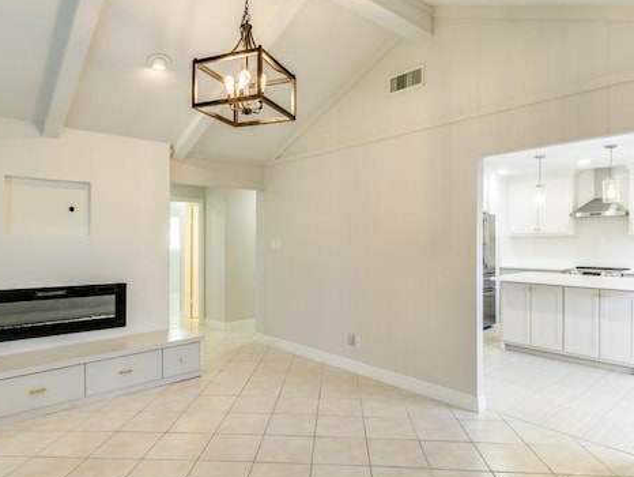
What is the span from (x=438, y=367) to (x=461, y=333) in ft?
1.39

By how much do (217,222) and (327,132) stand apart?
2784 mm

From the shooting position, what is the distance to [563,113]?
304 centimetres

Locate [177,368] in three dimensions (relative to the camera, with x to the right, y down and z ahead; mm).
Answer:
(-1433, 1338, 4119)

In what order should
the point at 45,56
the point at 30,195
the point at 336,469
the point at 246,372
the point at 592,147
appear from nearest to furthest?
the point at 336,469 → the point at 45,56 → the point at 30,195 → the point at 246,372 → the point at 592,147

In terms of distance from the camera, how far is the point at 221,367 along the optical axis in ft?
15.3

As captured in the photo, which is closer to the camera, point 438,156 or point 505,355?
point 438,156

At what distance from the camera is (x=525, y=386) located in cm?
413

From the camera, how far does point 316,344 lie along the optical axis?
5006mm

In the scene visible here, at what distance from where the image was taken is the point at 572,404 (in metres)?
3.69

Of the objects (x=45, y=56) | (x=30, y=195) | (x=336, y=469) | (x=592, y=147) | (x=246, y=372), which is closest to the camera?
(x=336, y=469)

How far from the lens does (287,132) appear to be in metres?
5.17

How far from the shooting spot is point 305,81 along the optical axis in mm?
4329

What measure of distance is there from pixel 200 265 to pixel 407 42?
480cm

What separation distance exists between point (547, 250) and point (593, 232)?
78 cm

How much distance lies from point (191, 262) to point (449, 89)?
17.2ft

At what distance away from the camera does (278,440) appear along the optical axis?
2.95 meters

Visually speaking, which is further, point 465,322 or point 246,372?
point 246,372

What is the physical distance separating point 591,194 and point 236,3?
6.37m

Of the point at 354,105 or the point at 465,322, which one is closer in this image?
the point at 465,322

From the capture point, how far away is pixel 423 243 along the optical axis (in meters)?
3.90

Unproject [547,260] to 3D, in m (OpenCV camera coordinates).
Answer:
(4.17, 0.42, 7.46)

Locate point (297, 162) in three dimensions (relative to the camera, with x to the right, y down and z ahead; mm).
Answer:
(-258, -968, 5260)
